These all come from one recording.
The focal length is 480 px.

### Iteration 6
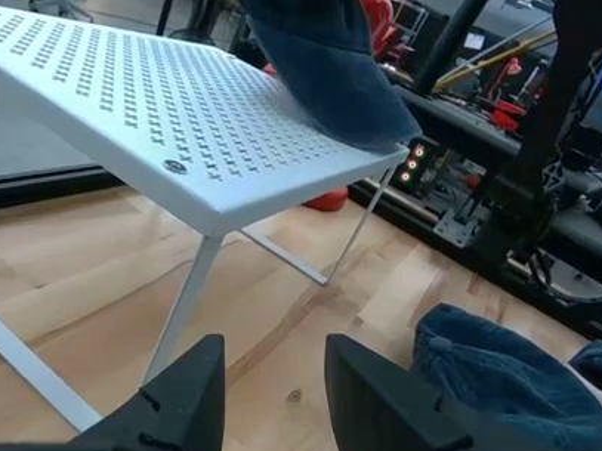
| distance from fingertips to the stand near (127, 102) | 16.3 cm |

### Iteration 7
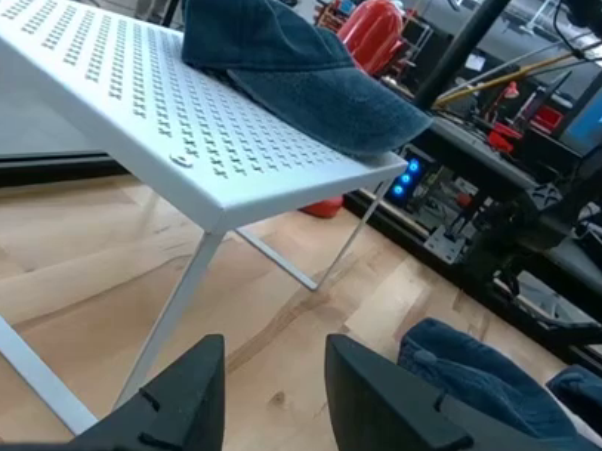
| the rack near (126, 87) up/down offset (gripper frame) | 5.9 cm up |
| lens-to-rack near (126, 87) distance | 22.0 cm |

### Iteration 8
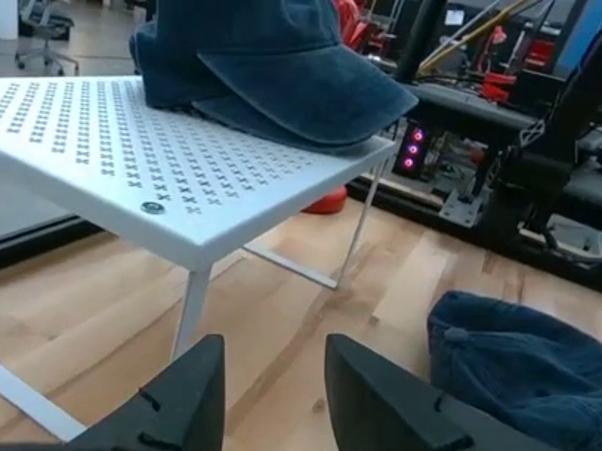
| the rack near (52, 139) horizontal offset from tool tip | 9.8 cm to the left |

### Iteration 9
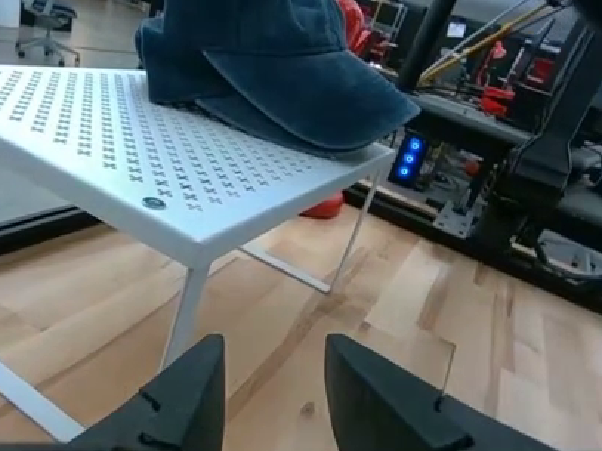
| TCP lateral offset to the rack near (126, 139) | 6.5 cm to the left |
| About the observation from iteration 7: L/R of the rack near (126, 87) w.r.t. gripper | left |
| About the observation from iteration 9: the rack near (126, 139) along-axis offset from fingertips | 15.5 cm |
